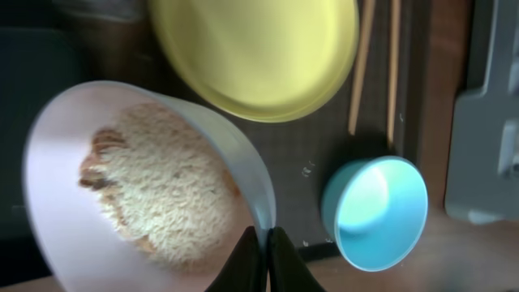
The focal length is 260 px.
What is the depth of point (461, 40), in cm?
33.9
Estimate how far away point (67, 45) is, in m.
0.20
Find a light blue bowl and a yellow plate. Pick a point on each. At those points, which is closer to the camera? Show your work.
Light blue bowl: pixel (374, 208), depth ≈ 32.1 cm
Yellow plate: pixel (260, 53), depth ≈ 24.7 cm
Comparison: 24.7 < 32.1
Closer: yellow plate
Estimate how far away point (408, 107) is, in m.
0.32
